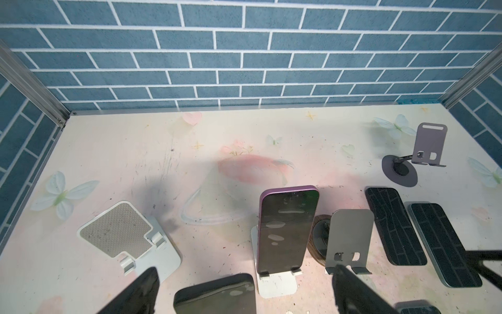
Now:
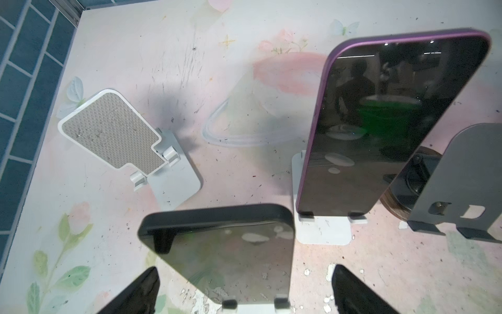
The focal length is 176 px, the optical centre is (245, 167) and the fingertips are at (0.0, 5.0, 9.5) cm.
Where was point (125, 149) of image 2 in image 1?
[123, 240]
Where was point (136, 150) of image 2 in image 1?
[132, 240]
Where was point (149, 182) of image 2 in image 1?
[136, 265]
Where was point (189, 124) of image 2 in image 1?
[169, 209]
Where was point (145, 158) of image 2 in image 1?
[138, 245]
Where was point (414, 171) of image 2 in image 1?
[326, 232]
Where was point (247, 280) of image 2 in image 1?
out of view
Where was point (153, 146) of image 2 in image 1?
[146, 234]
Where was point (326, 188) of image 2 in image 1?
[273, 254]
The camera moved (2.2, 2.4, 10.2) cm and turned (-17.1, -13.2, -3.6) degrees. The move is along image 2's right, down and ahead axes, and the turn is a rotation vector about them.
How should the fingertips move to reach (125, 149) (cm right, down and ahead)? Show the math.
Match in image 1: (123, 240)
Lens distortion: small
With the camera's turn undone = (123, 240) rotated by (17.1, 13.2, 3.6) degrees = (179, 174)
Parallax in x = 179 - 125 = 54 px
Pixels from centre = 179 - 245 = -66 px
Depth = (focal length × move right - pixels from centre × move ahead) / parallax = (176 × 2.2 - (-66) × 10.2) / 54 = (387.2 - (-673.2)) / 54 = 1060.4 / 54 = 19.6 cm
Right of the camera = (x - centre x) × depth / focal length = (125 - 245) × 19.6 / 176 = -13.4 cm
Down from the camera = (y - centre y) × depth / focal length = (149 - 167) × 19.6 / 176 = -2.0 cm
From the fingertips = (right, down, depth) - fingertips = (-13.4, -2.0, 19.6) - (0.0, 5.0, 9.5) = (-13.4, -7.0, 10.1) cm
Between the fingers? no
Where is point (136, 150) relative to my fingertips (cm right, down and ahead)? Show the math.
Match in image 1: (132, 240)
Lens distortion: small
With the camera's turn undone = (132, 240) rotated by (17.1, 13.2, 3.6) degrees = (186, 174)
Parallax in x = 186 - 136 = 50 px
Pixels from centre = 186 - 245 = -59 px
Depth = (focal length × move right - pixels from centre × move ahead) / parallax = (176 × 2.2 - (-59) × 10.2) / 50 = (387.2 - (-601.8)) / 50 = 989 / 50 = 19.8 cm
Right of the camera = (x - centre x) × depth / focal length = (136 - 245) × 19.8 / 176 = -12.3 cm
Down from the camera = (y - centre y) × depth / focal length = (150 - 167) × 19.8 / 176 = -1.9 cm
From the fingertips = (right, down, depth) - fingertips = (-12.3, -1.9, 19.8) - (0.0, 5.0, 9.5) = (-12.3, -6.9, 10.3) cm
Between the fingers? no
